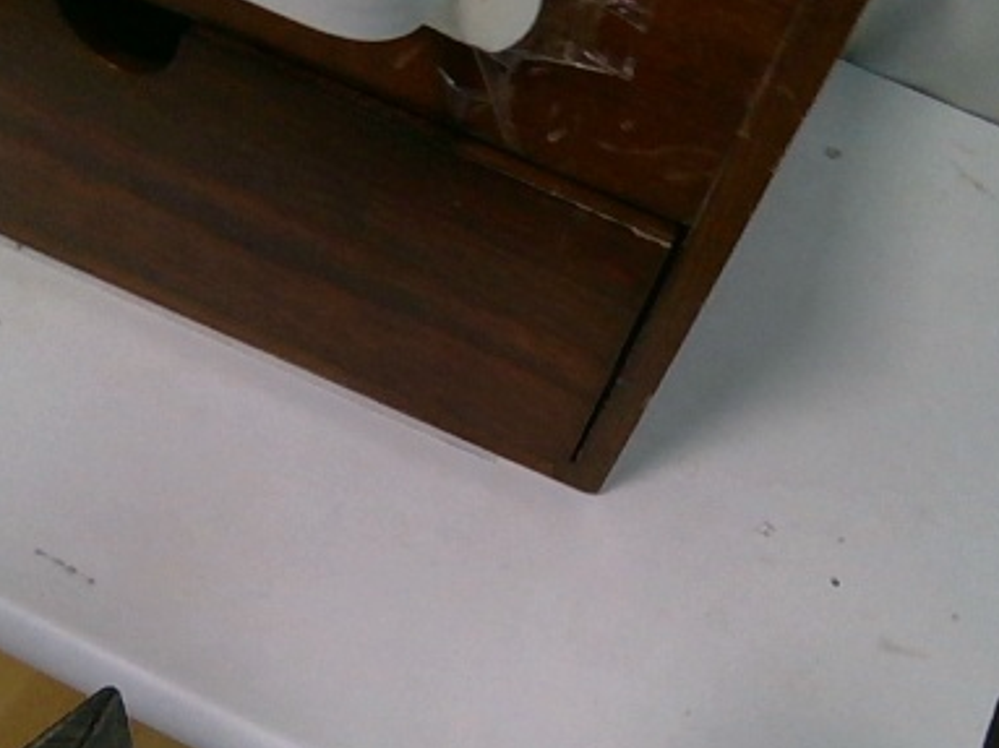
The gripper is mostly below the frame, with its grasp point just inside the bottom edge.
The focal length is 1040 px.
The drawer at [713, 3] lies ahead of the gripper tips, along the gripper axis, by 16cm.
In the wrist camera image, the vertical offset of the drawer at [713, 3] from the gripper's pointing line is 5cm up.
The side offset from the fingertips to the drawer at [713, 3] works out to 5cm to the right.
